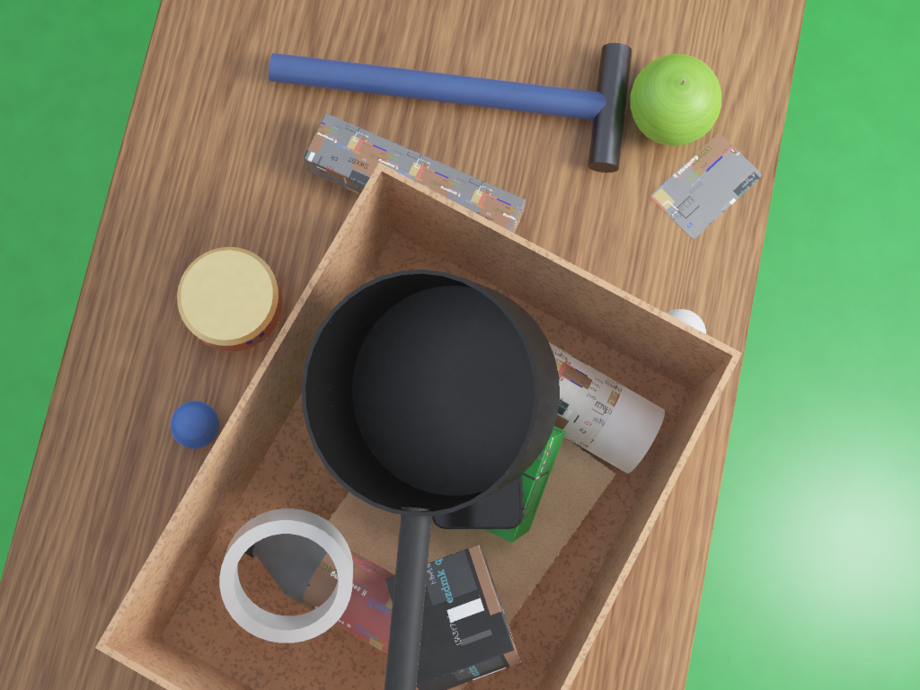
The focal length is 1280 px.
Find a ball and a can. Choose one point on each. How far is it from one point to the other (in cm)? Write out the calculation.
Ball: at (194, 424), depth: about 104.8 cm
Can: at (230, 299), depth: about 107.2 cm
Difference across the image: about 10.6 cm
Depth difference = 107.2 - 104.8 = 2.4 cm
Total distance = sqrt(difference across the image^2 + depth difference^2) = sqrt(10.6^2 + 2.4^2) = 10.9 cm
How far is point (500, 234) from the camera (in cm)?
94.5
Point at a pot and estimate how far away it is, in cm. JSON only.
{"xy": [426, 413], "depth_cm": 97.5}
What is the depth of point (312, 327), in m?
1.00
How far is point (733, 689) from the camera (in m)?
1.89
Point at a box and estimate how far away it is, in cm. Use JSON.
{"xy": [461, 623], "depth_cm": 91.8}
